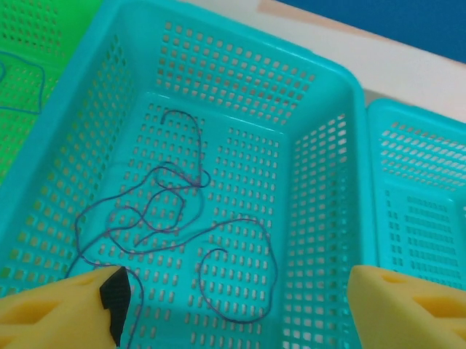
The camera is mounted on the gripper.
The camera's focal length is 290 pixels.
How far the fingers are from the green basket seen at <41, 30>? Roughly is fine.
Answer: Roughly 0.33 m.
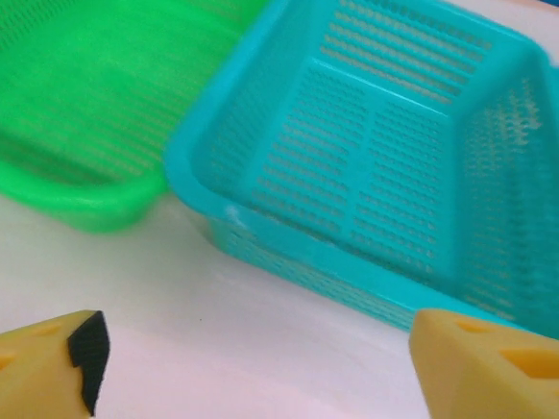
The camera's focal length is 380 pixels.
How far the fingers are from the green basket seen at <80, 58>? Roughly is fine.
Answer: Roughly 0.37 m.
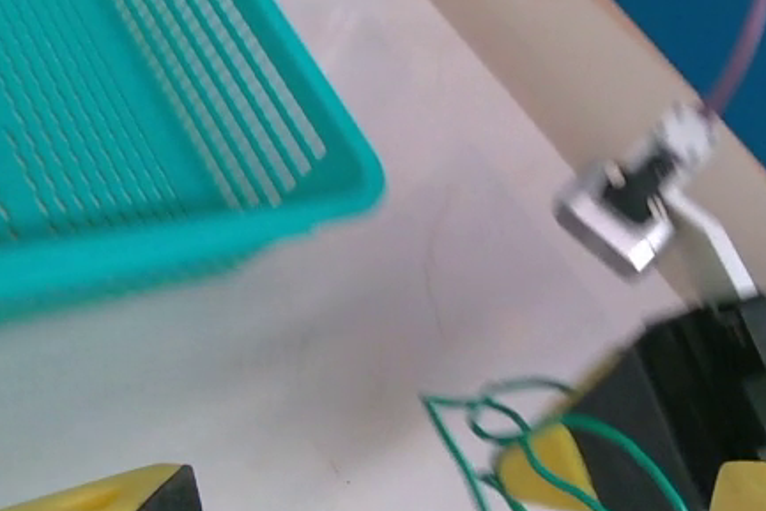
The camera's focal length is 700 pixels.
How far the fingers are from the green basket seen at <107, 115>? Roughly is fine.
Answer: Roughly 0.39 m.
